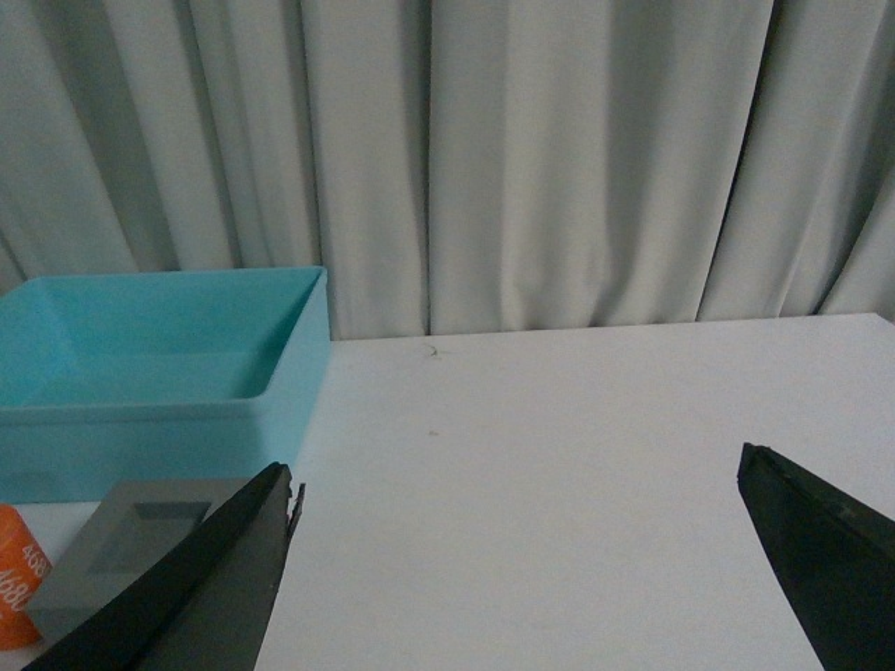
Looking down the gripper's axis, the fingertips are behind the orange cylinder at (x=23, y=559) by 5.8 inches.
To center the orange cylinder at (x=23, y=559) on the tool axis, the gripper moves 10.5 inches left and 8.4 inches down.
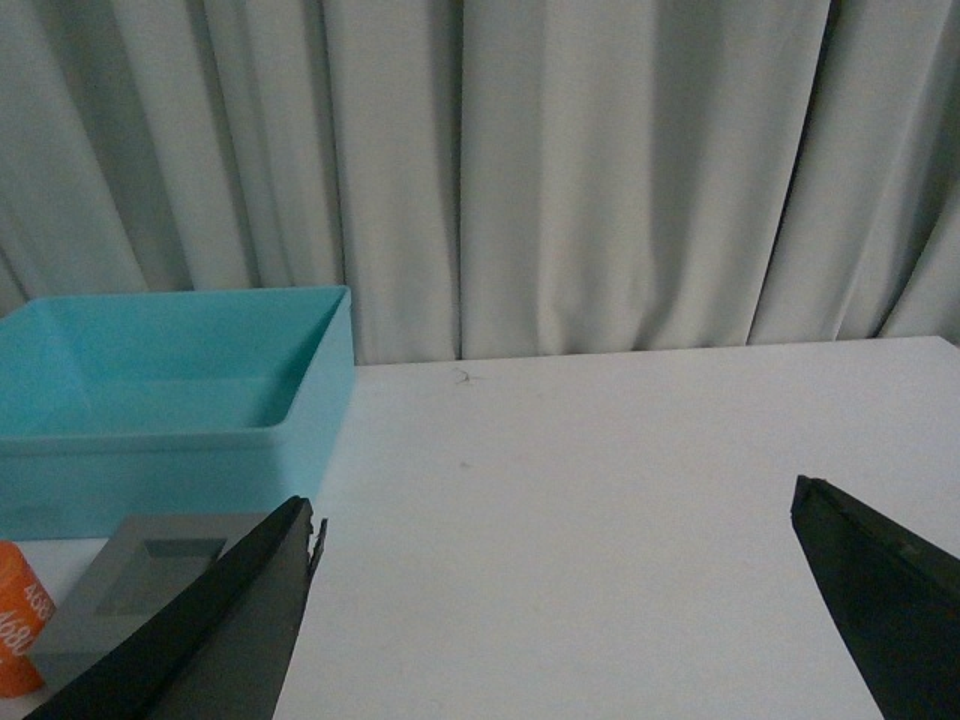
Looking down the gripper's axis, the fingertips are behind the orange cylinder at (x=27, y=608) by 5.8 inches.
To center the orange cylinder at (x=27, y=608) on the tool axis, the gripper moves 10.5 inches left and 8.6 inches down.
